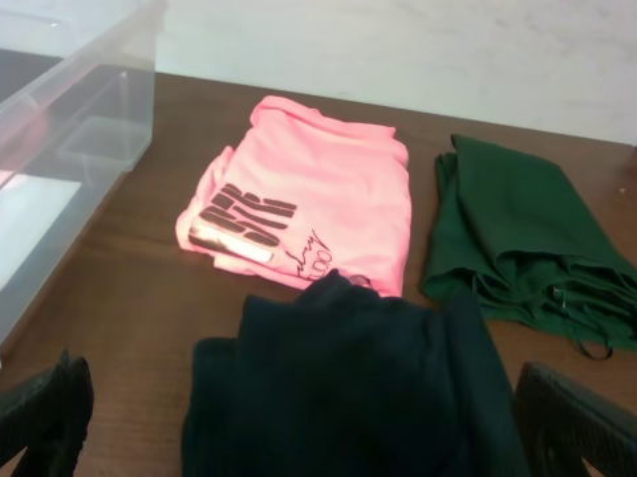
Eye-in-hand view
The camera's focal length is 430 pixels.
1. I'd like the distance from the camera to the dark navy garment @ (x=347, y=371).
approx. 249 mm
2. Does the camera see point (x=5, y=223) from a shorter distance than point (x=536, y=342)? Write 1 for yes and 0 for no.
1
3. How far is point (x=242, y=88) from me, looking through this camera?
approx. 572 mm
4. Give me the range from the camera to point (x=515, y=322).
approx. 334 mm
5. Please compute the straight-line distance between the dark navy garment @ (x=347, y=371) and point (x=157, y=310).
approx. 130 mm
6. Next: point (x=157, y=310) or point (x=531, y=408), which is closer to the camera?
point (x=531, y=408)
